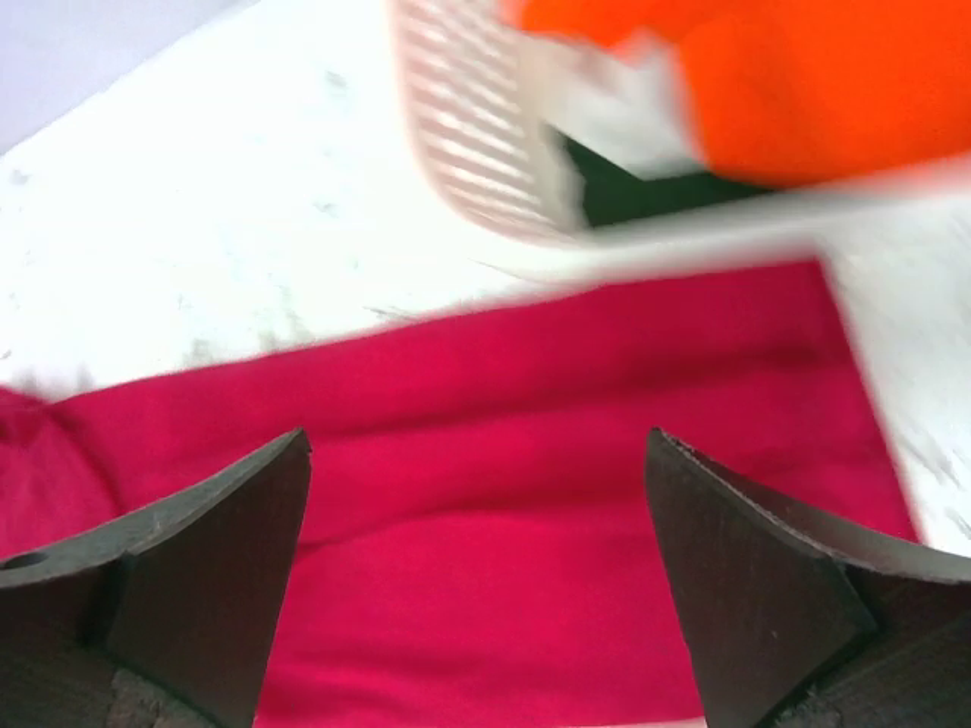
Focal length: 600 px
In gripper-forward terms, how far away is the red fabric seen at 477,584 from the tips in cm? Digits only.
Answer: 1.6
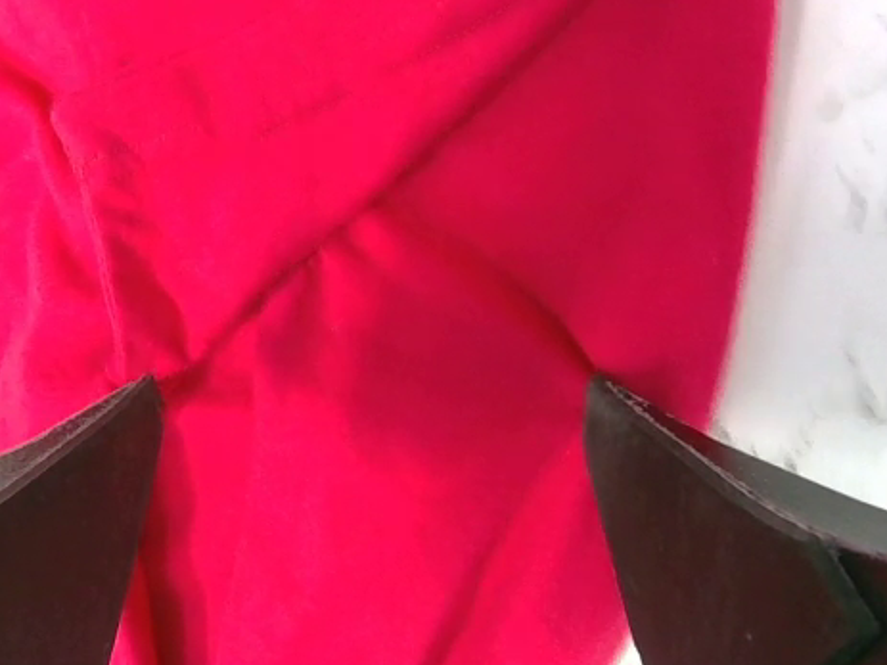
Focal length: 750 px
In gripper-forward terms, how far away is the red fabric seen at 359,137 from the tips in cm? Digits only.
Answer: 4.6
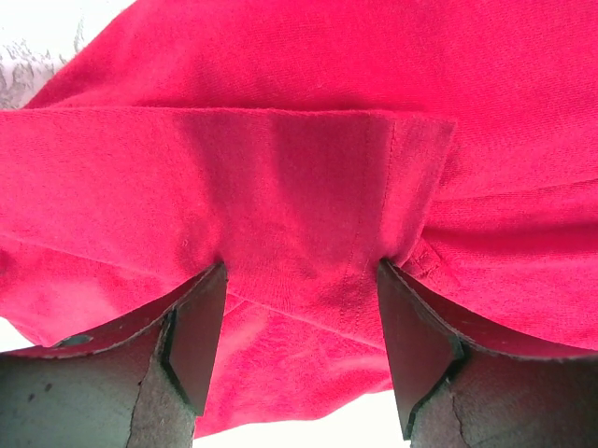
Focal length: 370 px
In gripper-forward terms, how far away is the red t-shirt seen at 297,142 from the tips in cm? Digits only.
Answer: 1.1
